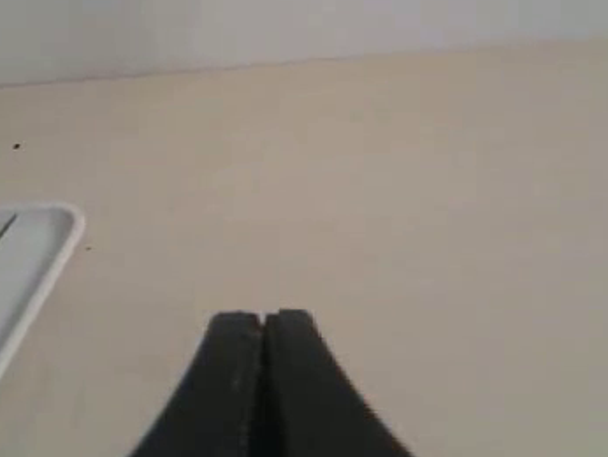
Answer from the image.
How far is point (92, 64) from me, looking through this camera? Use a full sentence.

The range from the camera to point (92, 64) is 27.4 inches.

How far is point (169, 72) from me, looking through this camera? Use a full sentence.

The range from the camera to point (169, 72) is 27.3 inches.

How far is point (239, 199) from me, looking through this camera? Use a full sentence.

The range from the camera to point (239, 199) is 20.6 inches.

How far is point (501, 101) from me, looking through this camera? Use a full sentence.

The range from the camera to point (501, 101) is 23.5 inches.

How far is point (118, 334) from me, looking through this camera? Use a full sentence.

The range from the camera to point (118, 334) is 17.0 inches.

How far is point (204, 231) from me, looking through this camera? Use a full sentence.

The range from the camera to point (204, 231) is 19.6 inches.

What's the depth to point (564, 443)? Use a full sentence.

The z-distance from the camera to point (564, 443) is 14.0 inches.

